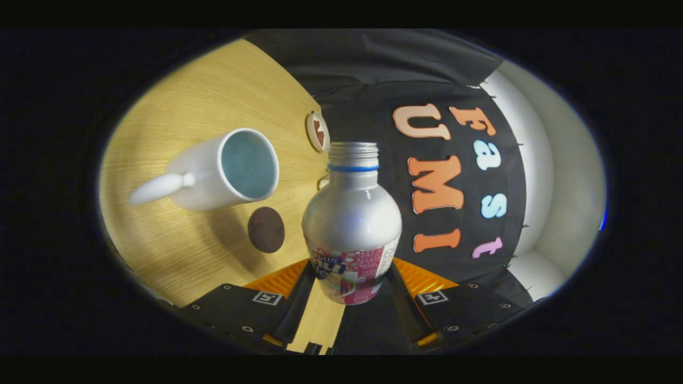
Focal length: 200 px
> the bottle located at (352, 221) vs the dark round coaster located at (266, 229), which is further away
the dark round coaster
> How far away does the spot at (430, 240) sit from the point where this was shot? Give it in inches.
around 31.0 inches
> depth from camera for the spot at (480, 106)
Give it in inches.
around 25.5 inches
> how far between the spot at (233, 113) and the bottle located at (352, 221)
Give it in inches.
around 11.6 inches
